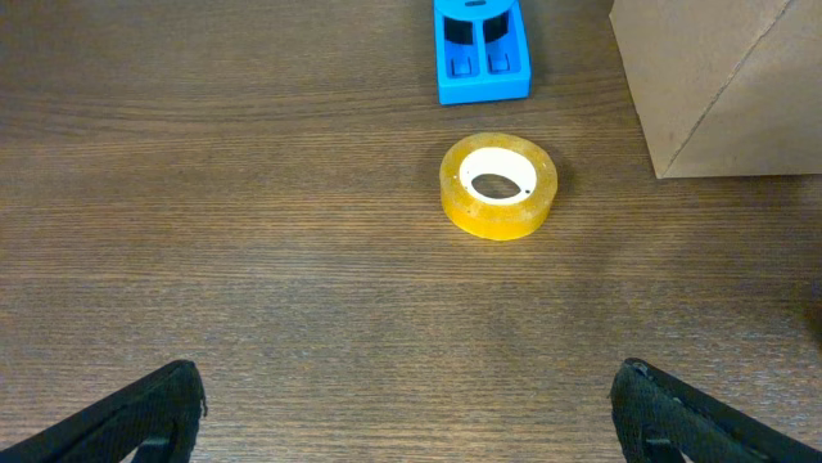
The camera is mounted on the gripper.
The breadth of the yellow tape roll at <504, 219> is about 55 millimeters.
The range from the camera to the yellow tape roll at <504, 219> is 195 millimeters.
